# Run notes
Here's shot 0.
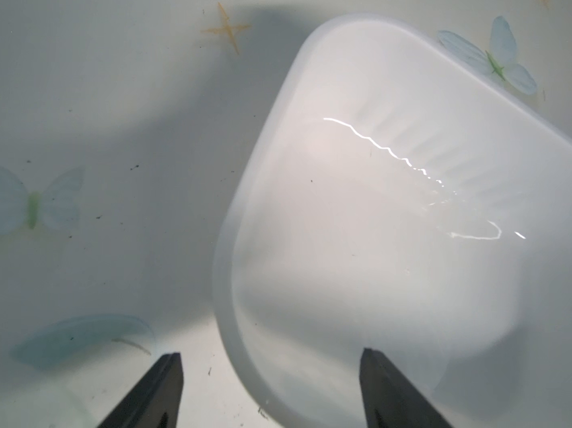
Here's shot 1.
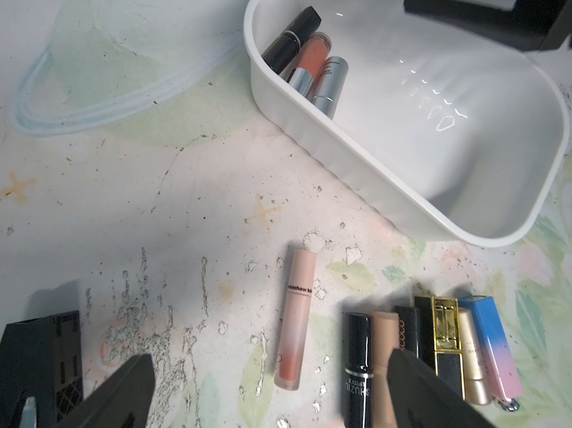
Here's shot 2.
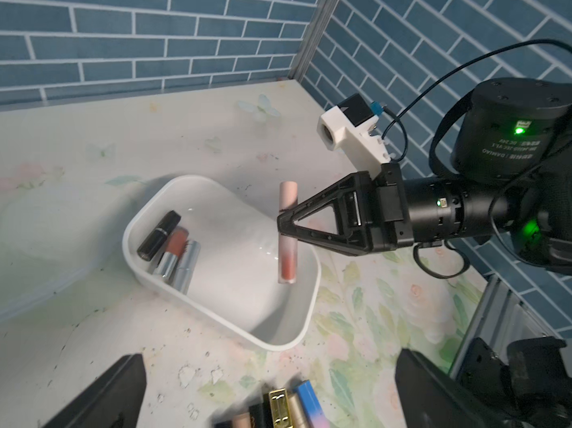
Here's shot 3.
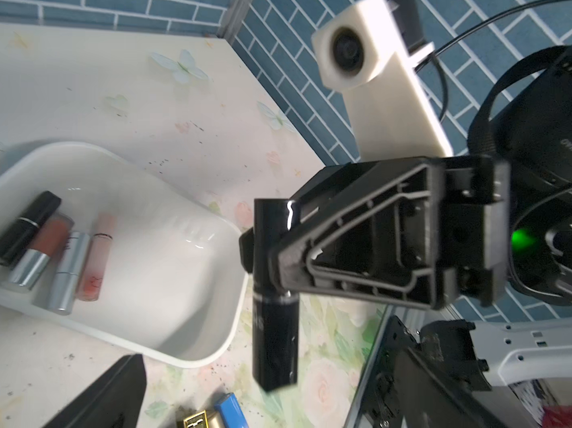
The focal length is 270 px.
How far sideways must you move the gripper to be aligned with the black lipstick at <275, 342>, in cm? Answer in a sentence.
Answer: The arm's lateral step to align the jaws with the black lipstick at <275, 342> is 0.2 centimeters to the right.
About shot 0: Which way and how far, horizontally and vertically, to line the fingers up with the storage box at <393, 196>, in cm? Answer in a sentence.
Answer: Aligning the claw with the storage box at <393, 196> in the gripper's own frame takes 8.1 centimeters to the right and 1.2 centimeters up.
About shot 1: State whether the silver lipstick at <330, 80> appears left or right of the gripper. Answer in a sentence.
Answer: Compared with the jaws, the silver lipstick at <330, 80> is off to the right.
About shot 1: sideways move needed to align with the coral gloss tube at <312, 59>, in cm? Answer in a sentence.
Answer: The horizontal offset in the image from the tool tip to the coral gloss tube at <312, 59> is 3.7 centimeters to the right.
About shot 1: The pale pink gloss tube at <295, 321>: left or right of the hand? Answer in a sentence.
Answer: The side of the gripper that the pale pink gloss tube at <295, 321> is on is the right.
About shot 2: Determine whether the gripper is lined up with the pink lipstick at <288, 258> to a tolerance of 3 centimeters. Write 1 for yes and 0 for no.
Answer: 0
